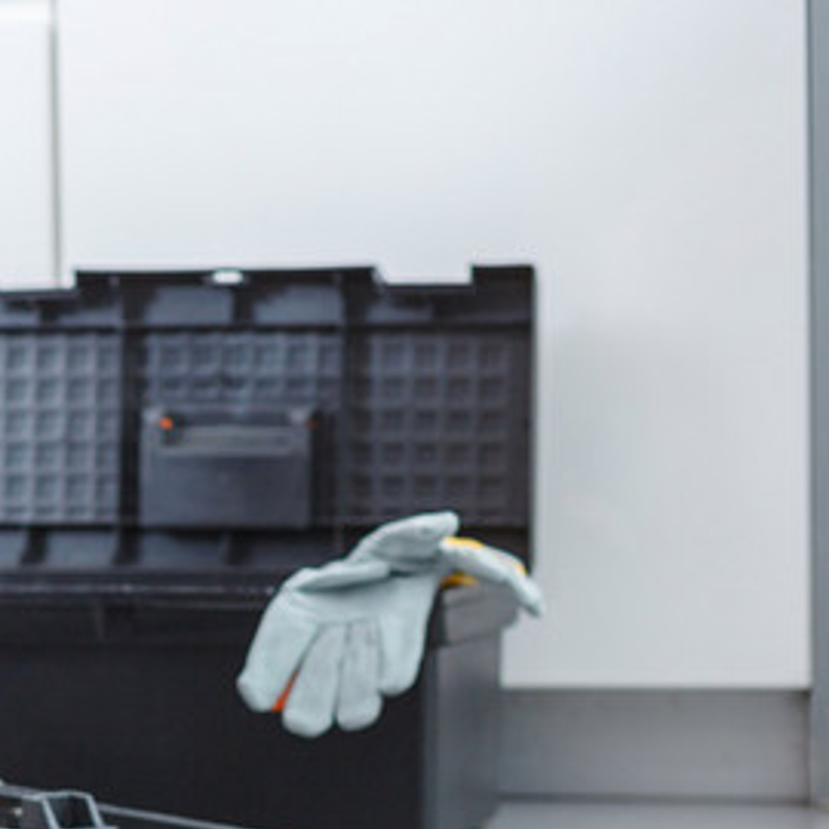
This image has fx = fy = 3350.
Question: Let me know the depth of the work glove at (363, 624).
Answer: That's 2.15 m.

Question: depth from camera for the toolbox lid at (228, 422)
Answer: Close to 2.41 m.

Question: How far from the camera would you say point (164, 707) is?
Answer: Around 2.23 m.

Question: What's the depth of point (695, 284) in this frame?
Answer: Its depth is about 2.36 m.

Question: How long would a straight line from the toolbox lid at (228, 422) to the work glove at (363, 624) be?
Answer: About 0.30 m apart.

